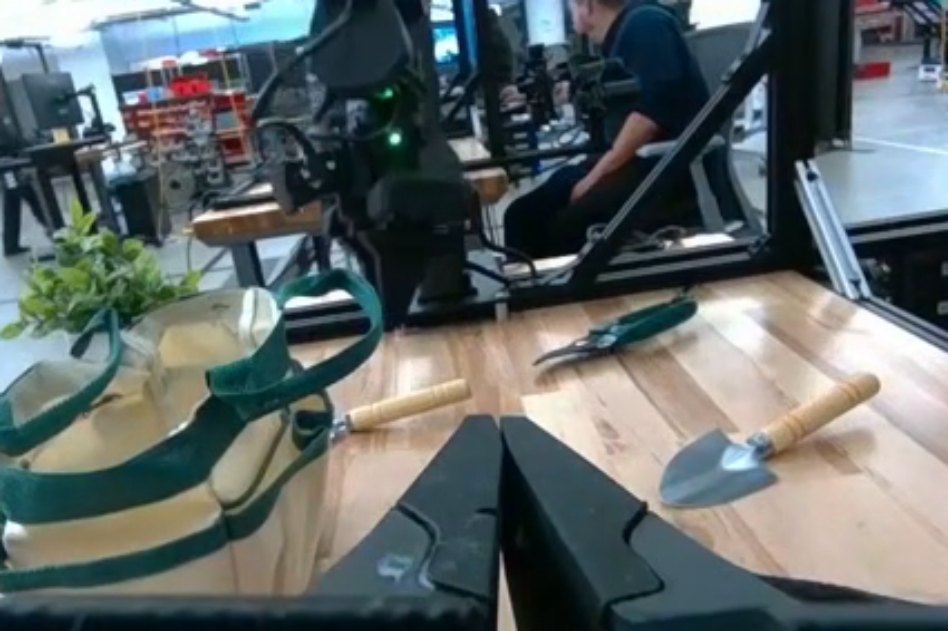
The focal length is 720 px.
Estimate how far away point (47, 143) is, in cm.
420.8
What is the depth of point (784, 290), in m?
0.743
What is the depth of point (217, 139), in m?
4.288
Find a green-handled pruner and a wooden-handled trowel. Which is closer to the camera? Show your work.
Green-handled pruner: pixel (654, 319), depth ≈ 66.0 cm
Wooden-handled trowel: pixel (719, 469), depth ≈ 46.0 cm
Depths: 46.0 < 66.0
Closer: wooden-handled trowel
